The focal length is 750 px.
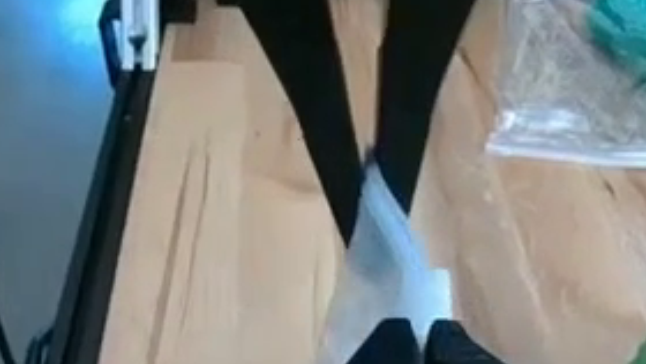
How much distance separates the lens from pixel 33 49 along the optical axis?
1870mm

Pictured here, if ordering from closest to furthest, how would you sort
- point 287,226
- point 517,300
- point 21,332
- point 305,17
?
point 305,17 → point 517,300 → point 287,226 → point 21,332

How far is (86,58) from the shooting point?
6.021 ft

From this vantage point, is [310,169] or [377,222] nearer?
[377,222]

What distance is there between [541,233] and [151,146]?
20.5cm

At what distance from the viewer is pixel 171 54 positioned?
0.469 meters

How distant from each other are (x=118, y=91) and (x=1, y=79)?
1.485 m

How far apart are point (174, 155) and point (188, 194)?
0.033 metres

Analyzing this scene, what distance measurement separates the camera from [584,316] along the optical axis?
0.319 metres

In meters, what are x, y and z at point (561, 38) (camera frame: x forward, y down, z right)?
(0.457, -0.088, 0.146)

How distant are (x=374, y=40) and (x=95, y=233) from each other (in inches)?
8.98

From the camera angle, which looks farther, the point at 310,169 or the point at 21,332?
the point at 21,332

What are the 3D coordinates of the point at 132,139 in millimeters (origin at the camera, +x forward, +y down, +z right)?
(405, -22, -101)

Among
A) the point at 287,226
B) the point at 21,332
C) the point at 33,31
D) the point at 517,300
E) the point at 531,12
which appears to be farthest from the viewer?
the point at 33,31

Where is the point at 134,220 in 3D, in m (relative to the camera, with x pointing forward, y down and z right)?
(0.356, 0.018, -0.089)

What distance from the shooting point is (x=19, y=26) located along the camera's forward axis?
6.421 ft

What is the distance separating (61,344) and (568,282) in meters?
0.221

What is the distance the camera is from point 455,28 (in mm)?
150

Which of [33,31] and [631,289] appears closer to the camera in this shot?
[631,289]

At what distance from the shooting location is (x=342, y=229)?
6.41 inches

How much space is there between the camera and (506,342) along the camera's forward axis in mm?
307

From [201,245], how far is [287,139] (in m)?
0.089

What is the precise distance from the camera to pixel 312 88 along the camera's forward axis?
156 mm
